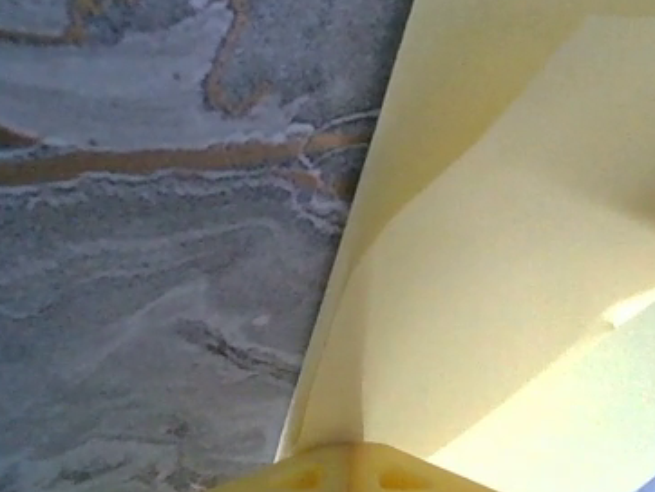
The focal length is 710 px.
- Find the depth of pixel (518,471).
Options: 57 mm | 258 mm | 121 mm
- 121 mm
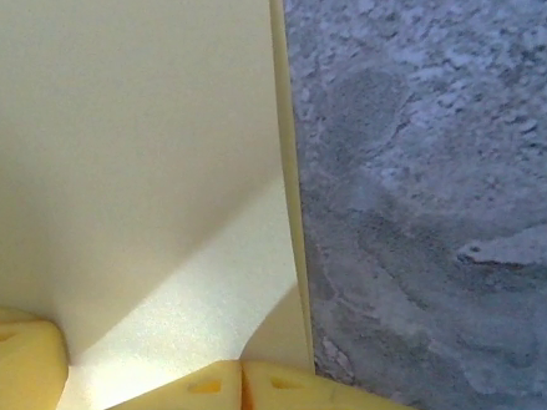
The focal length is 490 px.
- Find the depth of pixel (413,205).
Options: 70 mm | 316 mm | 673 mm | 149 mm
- 70 mm
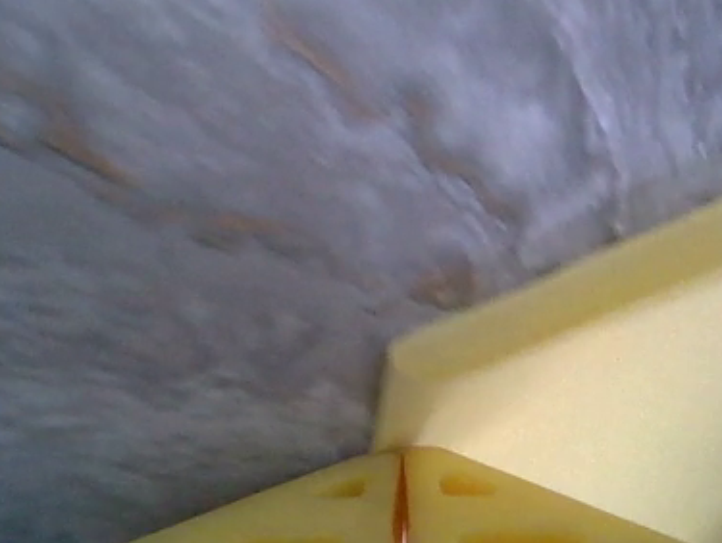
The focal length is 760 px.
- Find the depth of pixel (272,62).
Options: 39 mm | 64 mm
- 64 mm
